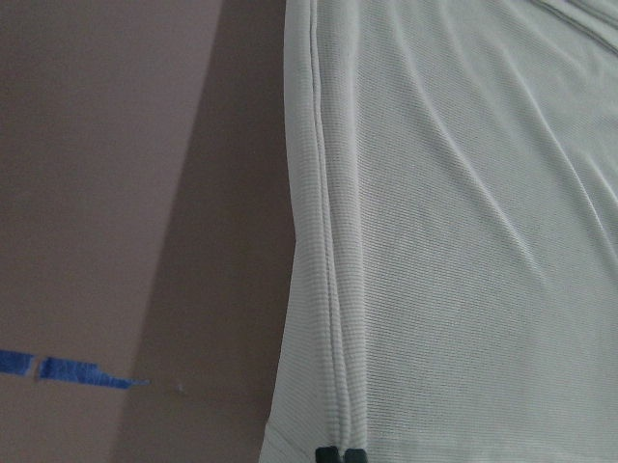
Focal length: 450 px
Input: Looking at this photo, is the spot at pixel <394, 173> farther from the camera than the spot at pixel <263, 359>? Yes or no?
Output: Yes.
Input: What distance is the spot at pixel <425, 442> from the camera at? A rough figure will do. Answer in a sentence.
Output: Measured from the camera, the spot at pixel <425, 442> is 29 centimetres away.
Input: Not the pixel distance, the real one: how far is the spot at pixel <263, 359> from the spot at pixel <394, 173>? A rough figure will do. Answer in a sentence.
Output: The Euclidean distance from the spot at pixel <263, 359> to the spot at pixel <394, 173> measures 15 centimetres.
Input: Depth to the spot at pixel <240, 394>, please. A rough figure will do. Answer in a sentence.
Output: The camera sees the spot at pixel <240, 394> at a depth of 25 centimetres.
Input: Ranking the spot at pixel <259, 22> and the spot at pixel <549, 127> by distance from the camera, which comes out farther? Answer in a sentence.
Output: For the spot at pixel <259, 22> versus the spot at pixel <549, 127>, the deeper object is the spot at pixel <549, 127>.
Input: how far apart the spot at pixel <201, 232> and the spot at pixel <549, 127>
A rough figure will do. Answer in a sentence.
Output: The distance from the spot at pixel <201, 232> to the spot at pixel <549, 127> is 29 centimetres.
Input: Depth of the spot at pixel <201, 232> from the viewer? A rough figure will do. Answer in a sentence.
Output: The spot at pixel <201, 232> is at a depth of 25 centimetres.
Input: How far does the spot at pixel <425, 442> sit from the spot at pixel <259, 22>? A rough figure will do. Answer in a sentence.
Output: Measured in 3D, the distance from the spot at pixel <259, 22> to the spot at pixel <425, 442> is 29 centimetres.
